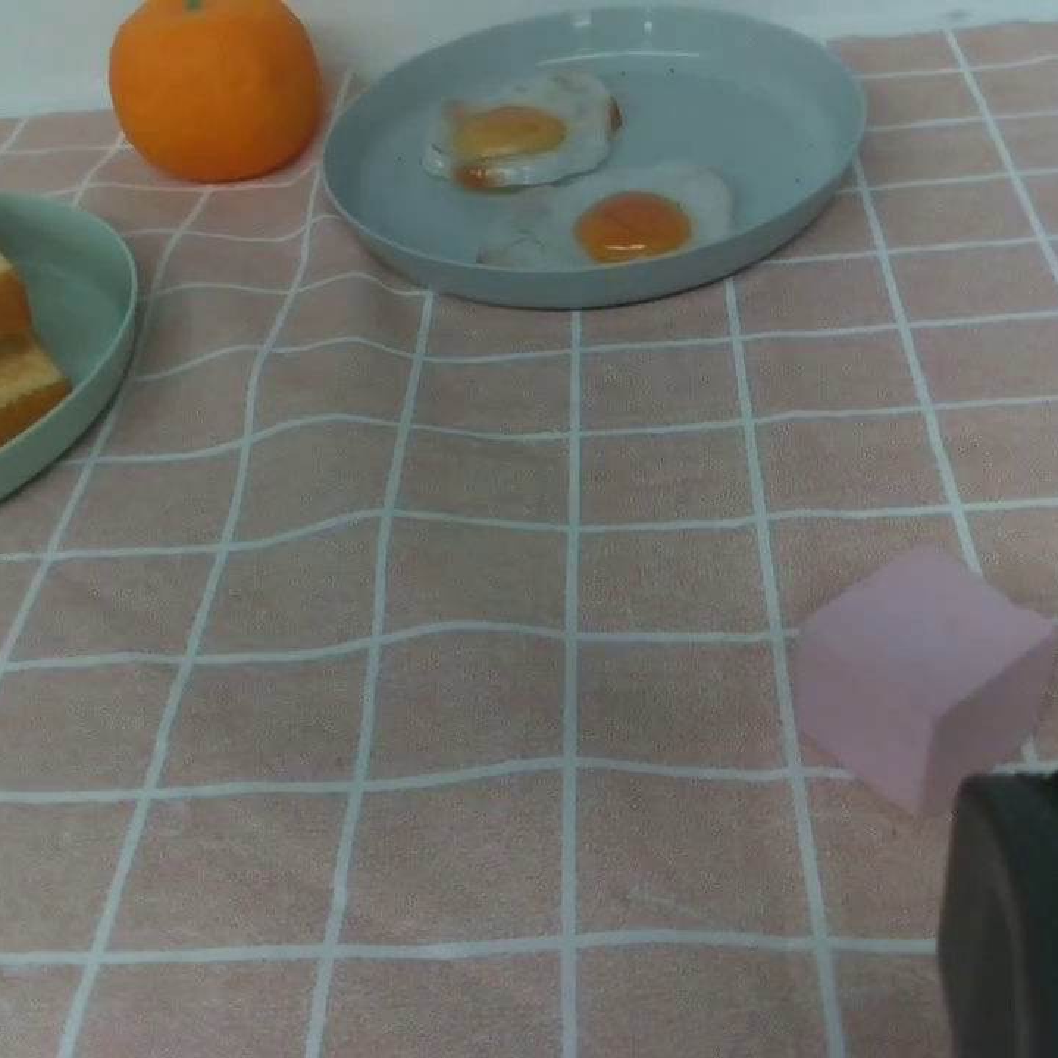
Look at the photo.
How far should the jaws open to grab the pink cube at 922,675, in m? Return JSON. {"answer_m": 0.05}
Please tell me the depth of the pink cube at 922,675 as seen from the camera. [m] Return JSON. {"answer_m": 0.25}
